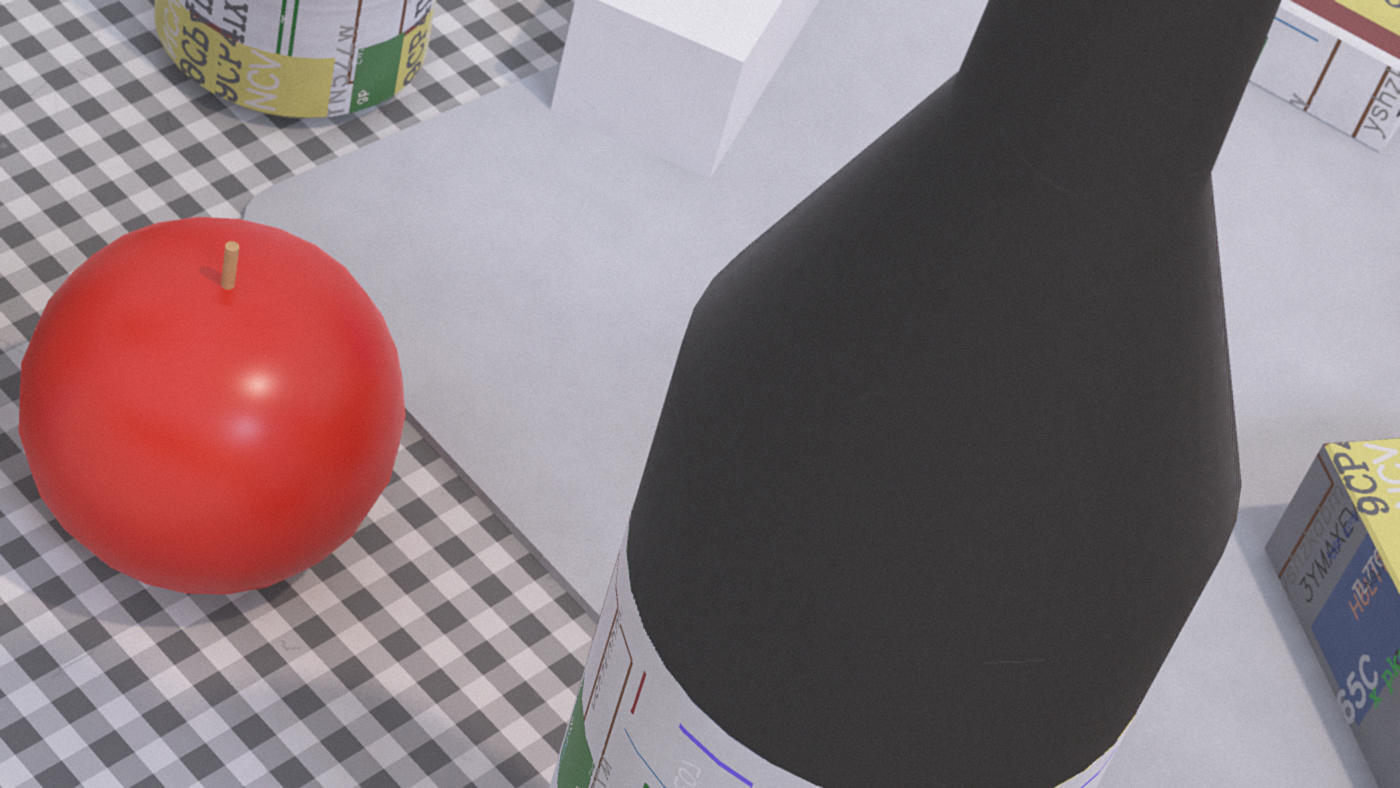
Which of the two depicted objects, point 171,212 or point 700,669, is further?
point 171,212

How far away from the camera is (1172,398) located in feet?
1.11

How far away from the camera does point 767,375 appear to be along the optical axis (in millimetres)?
348

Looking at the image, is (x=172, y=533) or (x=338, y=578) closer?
(x=172, y=533)

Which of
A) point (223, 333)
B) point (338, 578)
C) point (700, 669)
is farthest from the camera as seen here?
point (338, 578)

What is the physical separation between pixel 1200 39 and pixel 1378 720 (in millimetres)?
306

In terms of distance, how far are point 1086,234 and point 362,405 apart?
0.23 m

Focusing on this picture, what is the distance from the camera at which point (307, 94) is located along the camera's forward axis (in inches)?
25.08

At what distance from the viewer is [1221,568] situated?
61.2 centimetres

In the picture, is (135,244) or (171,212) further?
(171,212)

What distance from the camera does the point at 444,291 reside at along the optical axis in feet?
2.03

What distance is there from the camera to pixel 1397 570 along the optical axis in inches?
22.48

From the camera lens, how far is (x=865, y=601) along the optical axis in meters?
0.34

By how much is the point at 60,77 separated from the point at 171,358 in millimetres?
156

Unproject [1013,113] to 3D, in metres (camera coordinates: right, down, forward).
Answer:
(0.035, -0.031, 0.317)

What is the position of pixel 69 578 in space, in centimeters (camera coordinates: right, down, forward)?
(-12.3, 3.6, 55.2)

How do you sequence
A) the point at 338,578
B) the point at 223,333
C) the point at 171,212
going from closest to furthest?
the point at 223,333 < the point at 338,578 < the point at 171,212

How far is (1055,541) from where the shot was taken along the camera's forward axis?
0.34 m

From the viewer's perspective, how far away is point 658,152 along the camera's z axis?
2.170ft

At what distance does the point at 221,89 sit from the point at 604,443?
12.5 centimetres

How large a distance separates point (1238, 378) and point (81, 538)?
271mm

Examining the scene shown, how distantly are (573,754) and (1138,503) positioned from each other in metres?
0.11

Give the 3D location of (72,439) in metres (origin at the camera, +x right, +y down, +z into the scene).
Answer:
(-0.114, 0.008, 0.515)
